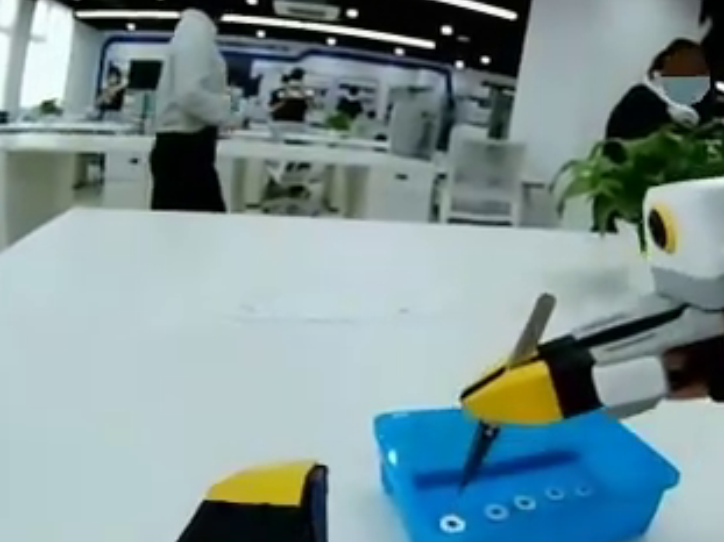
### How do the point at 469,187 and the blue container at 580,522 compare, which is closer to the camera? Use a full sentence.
Between the point at 469,187 and the blue container at 580,522, the one more in the foreground is the blue container at 580,522.

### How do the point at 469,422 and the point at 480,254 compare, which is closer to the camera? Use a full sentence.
Between the point at 469,422 and the point at 480,254, the one more in the foreground is the point at 469,422.

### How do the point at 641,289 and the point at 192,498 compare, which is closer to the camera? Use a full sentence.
Between the point at 641,289 and the point at 192,498, the one more in the foreground is the point at 192,498.

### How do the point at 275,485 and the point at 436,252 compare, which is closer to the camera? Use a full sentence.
Between the point at 275,485 and the point at 436,252, the one more in the foreground is the point at 275,485.

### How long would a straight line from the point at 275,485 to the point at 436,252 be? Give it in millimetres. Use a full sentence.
distance from the point at 275,485 to the point at 436,252 is roughly 874 mm

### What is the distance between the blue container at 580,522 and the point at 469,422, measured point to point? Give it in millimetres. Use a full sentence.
Measured in 3D, the distance from the blue container at 580,522 to the point at 469,422 is 110 mm.

